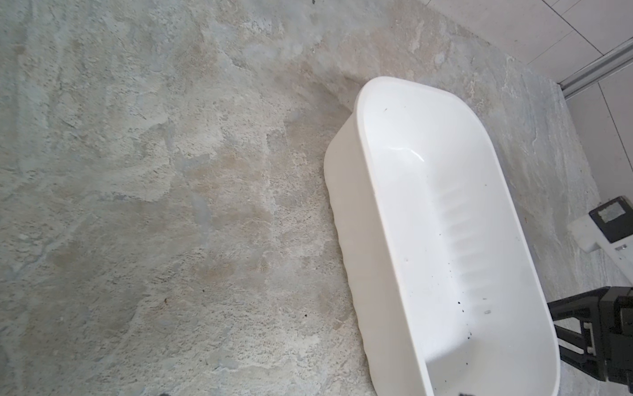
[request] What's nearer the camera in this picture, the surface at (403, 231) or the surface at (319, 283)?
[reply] That would be the surface at (319, 283).
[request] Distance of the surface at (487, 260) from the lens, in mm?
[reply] Its depth is about 287 mm.
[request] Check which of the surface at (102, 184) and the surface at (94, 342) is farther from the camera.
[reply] The surface at (102, 184) is more distant.
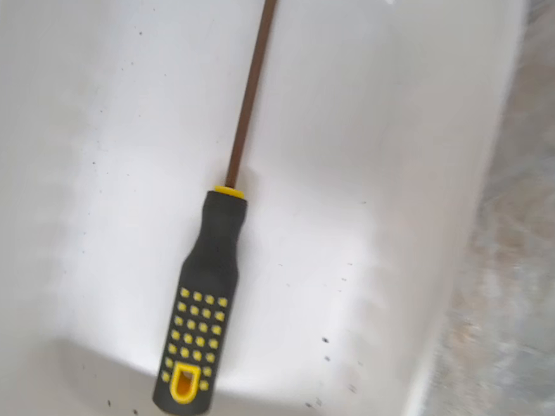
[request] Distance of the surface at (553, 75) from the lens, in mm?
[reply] Its depth is about 204 mm.
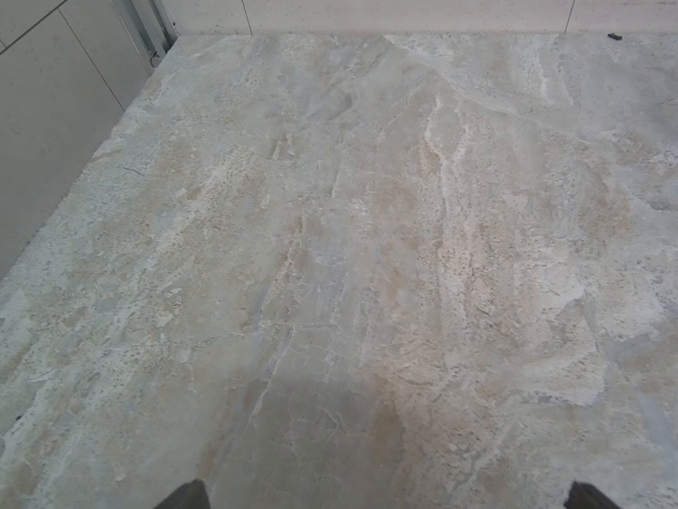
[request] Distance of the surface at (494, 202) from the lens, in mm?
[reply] Its depth is about 206 mm.
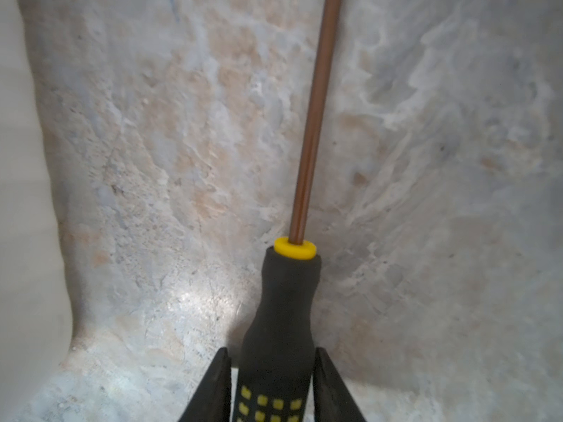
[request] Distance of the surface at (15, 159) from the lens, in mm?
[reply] Its depth is about 75 mm.
